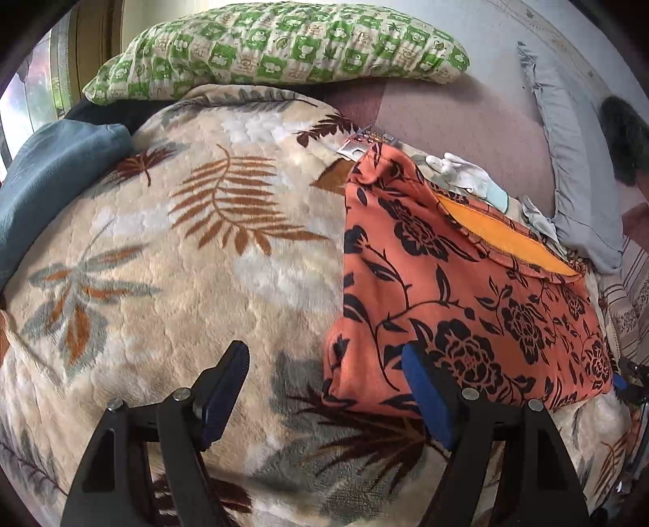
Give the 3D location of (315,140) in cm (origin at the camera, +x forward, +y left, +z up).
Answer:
(30.6, 1.2, 19.1)

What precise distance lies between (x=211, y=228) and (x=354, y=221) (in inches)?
4.85

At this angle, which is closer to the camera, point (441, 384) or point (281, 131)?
point (441, 384)

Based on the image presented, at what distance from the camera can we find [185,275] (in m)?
0.17

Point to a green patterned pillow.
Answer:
(276, 44)

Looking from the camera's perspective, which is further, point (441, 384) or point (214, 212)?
point (214, 212)

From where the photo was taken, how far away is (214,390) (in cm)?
7.3

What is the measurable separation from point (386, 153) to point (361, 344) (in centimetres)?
18.3

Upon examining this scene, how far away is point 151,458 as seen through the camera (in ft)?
0.28

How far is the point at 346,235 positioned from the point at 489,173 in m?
0.40

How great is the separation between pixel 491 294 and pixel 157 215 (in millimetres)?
325

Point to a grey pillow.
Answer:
[575,170]

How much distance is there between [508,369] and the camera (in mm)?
154

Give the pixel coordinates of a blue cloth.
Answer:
[53,182]

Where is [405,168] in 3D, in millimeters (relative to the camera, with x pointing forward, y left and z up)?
(220, -80, 109)

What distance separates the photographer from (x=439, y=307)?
173 millimetres

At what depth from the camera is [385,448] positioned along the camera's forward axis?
0.14 m

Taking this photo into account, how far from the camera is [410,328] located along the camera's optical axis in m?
0.16

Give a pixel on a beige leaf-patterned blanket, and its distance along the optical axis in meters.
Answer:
(194, 259), 0.178 meters

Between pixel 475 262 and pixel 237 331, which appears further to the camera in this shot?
pixel 475 262

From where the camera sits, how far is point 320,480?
116mm
